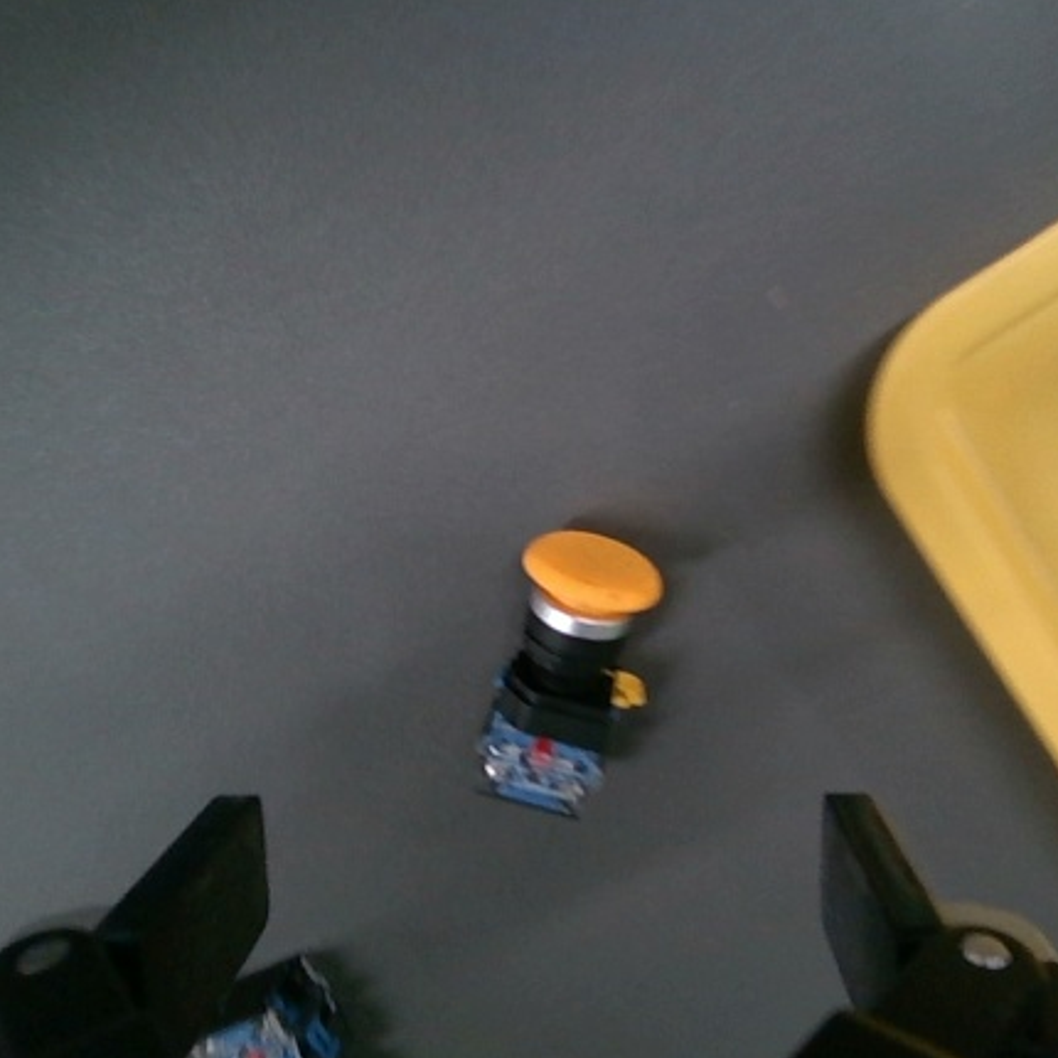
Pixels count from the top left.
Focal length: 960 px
In real life, the yellow button at pixel x=589, y=574 is about 38 millimeters long.
In camera coordinates, the yellow button at pixel x=589, y=574 has a depth of 252 millimeters.
